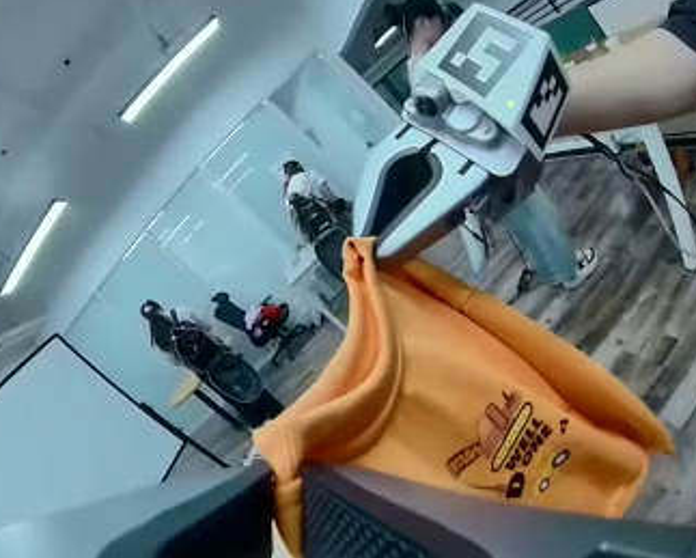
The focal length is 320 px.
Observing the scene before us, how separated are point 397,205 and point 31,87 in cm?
361.0

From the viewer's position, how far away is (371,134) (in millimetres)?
4337

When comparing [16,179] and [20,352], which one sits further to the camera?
[20,352]

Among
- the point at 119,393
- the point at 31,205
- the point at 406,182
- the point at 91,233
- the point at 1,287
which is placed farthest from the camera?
the point at 91,233

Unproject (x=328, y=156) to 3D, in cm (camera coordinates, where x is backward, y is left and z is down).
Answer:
(-414.5, 21.8, -160.4)

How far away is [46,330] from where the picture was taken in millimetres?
3322

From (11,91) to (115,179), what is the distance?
169.0 cm

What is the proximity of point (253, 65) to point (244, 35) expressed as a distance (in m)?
0.43

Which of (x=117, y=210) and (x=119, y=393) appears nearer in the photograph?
(x=119, y=393)

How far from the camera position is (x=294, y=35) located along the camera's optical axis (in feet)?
11.62

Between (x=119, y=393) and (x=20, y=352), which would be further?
(x=20, y=352)

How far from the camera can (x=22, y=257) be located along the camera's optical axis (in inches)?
85.24

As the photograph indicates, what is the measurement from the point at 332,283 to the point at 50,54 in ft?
12.63

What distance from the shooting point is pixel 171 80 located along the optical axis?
324.8cm

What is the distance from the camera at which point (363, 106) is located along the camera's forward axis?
4.08 meters

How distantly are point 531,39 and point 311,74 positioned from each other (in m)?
4.55

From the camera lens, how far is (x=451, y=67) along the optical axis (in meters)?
0.21

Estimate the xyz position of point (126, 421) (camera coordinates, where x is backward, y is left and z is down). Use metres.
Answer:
(-1.258, 1.062, 0.699)

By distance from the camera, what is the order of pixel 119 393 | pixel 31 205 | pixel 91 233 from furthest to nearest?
pixel 91 233
pixel 31 205
pixel 119 393

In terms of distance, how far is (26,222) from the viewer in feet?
9.06

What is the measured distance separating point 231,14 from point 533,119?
4.66m

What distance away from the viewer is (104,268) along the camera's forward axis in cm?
345.0

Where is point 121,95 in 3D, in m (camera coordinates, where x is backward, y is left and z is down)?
(-2.893, 2.460, -2.177)
